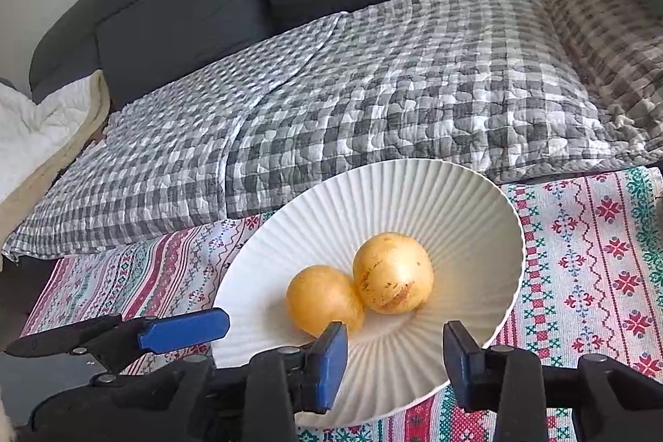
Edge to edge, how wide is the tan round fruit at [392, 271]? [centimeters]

4.7

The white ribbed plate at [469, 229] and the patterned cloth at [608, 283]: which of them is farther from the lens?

white ribbed plate

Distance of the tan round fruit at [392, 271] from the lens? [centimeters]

24.7

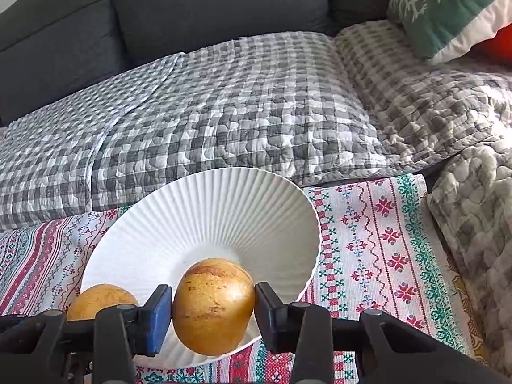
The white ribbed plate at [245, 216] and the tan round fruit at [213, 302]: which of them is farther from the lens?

white ribbed plate

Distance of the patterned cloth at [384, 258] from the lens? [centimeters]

23.9

